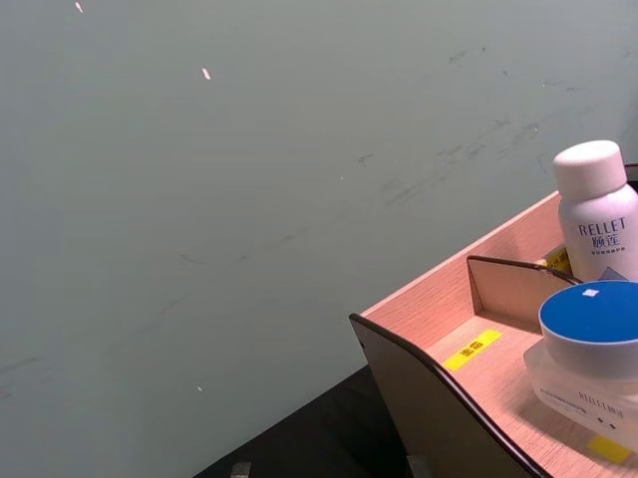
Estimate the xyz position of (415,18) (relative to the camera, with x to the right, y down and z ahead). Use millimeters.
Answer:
(103, -234, 424)

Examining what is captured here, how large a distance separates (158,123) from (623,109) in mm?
595

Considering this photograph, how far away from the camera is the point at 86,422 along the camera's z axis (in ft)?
1.237

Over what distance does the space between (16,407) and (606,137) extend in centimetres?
74.9

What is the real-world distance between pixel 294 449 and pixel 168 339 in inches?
6.49

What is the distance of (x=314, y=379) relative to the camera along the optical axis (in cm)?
44.3

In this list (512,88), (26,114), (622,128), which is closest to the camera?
(26,114)

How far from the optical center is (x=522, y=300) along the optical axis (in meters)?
0.313

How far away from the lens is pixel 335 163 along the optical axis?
41.8cm

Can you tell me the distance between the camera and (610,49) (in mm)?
514

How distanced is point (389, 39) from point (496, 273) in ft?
0.880

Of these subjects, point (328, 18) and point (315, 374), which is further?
point (315, 374)

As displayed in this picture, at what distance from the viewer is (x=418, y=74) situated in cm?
43.3

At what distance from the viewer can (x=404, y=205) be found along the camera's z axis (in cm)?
45.0

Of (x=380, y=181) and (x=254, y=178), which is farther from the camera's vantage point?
(x=380, y=181)

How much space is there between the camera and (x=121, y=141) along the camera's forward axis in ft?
1.158

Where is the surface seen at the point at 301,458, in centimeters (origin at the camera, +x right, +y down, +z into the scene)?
(-1.8, 21.3, 36.9)

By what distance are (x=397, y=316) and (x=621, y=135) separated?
0.459 metres

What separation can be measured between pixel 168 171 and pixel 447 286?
0.897 ft

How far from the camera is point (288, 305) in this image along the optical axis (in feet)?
1.389

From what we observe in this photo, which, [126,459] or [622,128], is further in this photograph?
[622,128]

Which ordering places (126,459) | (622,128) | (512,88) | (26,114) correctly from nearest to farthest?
(26,114), (126,459), (512,88), (622,128)

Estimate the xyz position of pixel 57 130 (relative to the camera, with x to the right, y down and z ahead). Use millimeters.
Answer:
(-228, -88, 336)
